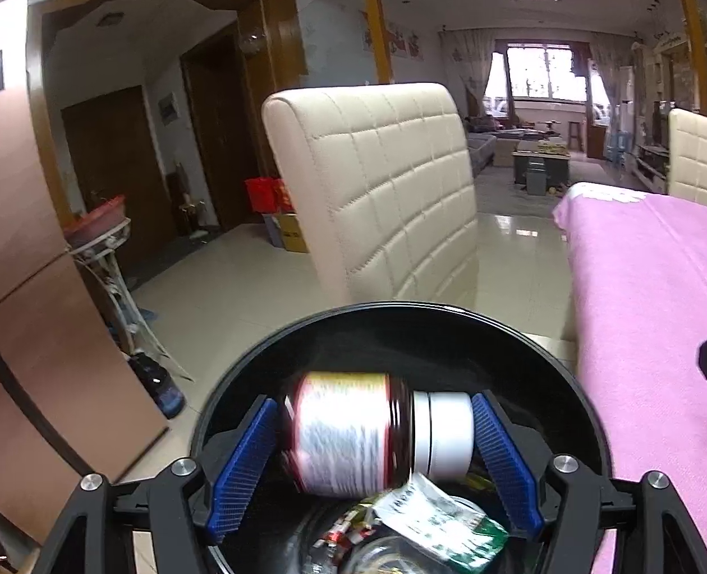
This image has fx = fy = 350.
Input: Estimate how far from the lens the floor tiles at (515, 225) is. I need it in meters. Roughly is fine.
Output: 2.4
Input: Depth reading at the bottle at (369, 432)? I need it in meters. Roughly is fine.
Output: 0.1
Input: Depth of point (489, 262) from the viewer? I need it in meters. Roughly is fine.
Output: 1.9
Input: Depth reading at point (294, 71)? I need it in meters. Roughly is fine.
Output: 2.3
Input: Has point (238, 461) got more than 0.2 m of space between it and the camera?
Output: No
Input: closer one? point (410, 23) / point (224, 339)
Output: point (224, 339)
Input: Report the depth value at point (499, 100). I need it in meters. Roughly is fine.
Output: 4.8
